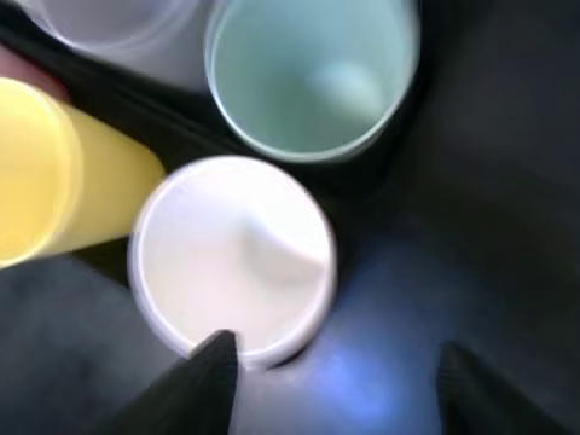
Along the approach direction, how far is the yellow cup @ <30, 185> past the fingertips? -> 7.0cm
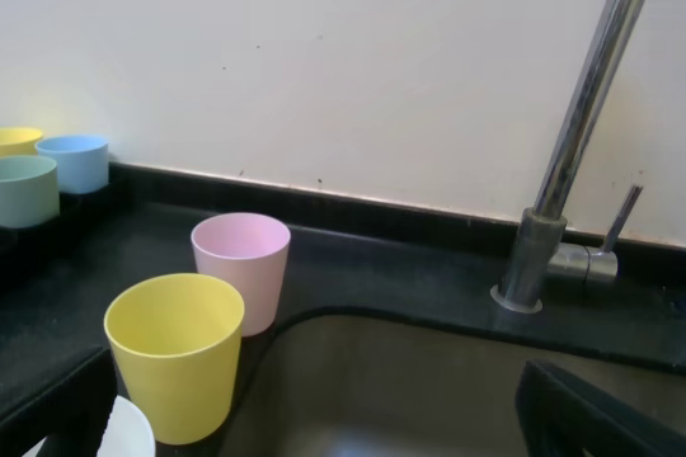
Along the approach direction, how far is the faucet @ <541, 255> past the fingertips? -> 25.1cm
